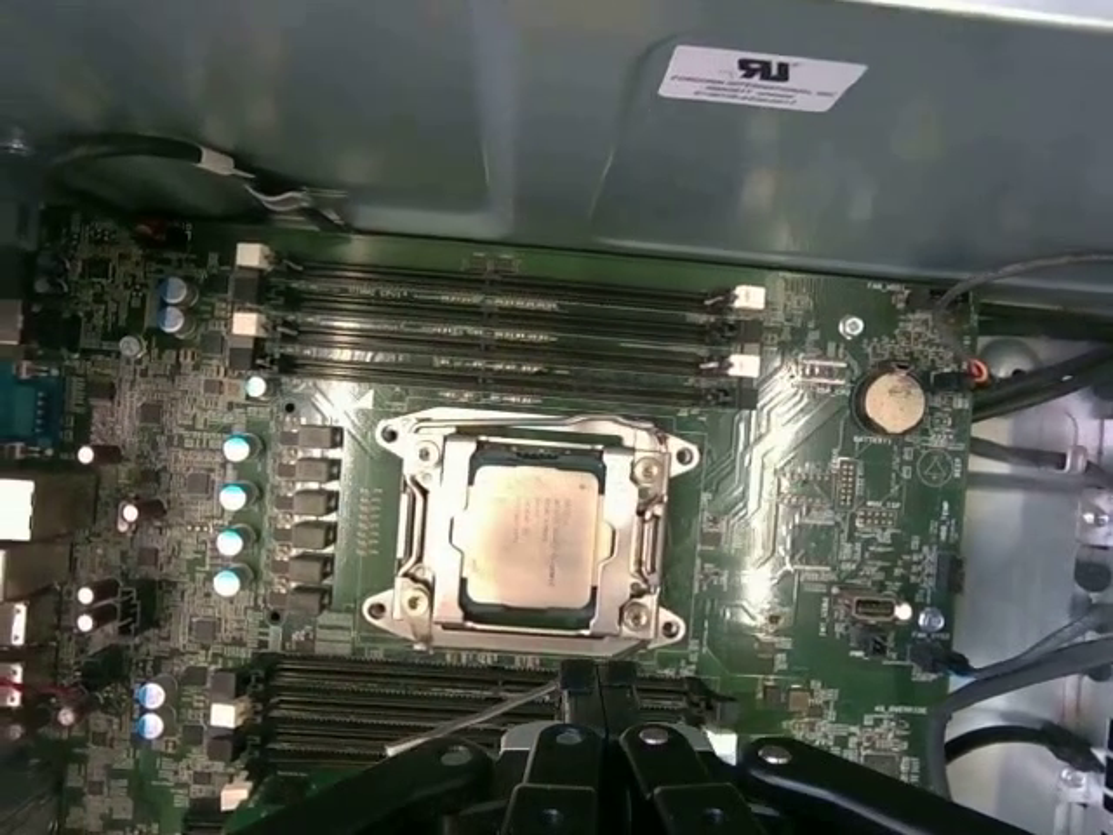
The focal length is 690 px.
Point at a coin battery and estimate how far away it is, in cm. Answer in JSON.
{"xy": [891, 400], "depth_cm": 22.0}
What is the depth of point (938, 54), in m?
0.101
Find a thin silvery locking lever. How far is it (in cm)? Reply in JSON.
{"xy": [472, 721], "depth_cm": 21.4}
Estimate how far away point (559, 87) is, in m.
0.122
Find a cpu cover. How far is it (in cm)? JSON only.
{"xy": [647, 554], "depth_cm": 21.6}
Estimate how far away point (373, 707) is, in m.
0.217
